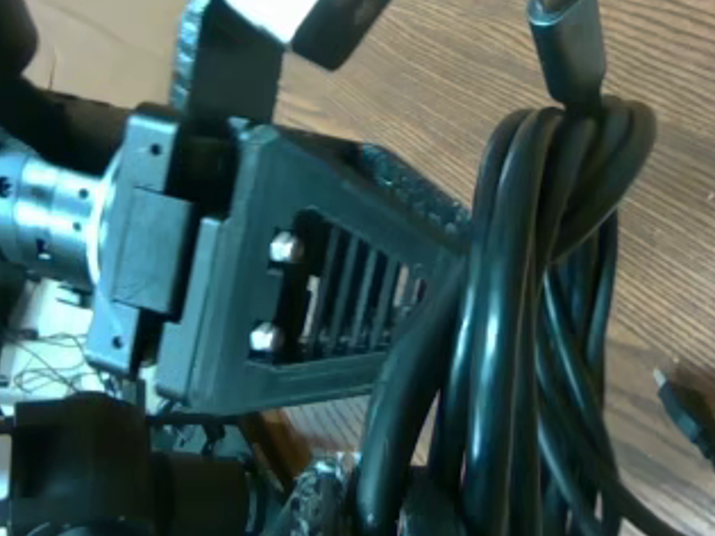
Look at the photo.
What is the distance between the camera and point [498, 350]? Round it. About 9 cm from the camera.
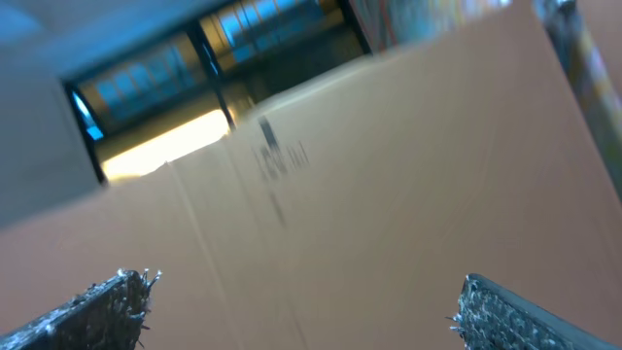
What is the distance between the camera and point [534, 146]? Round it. About 61 cm from the camera.
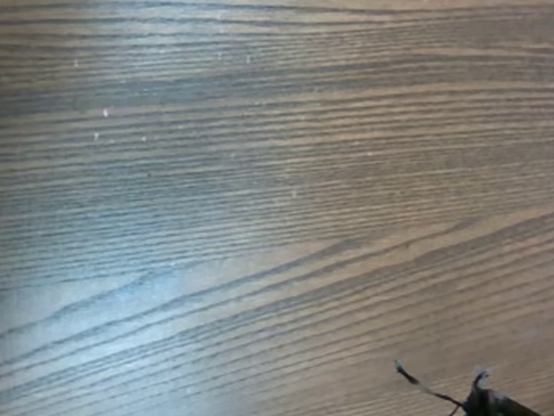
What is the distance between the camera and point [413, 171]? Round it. About 28 cm from the camera.
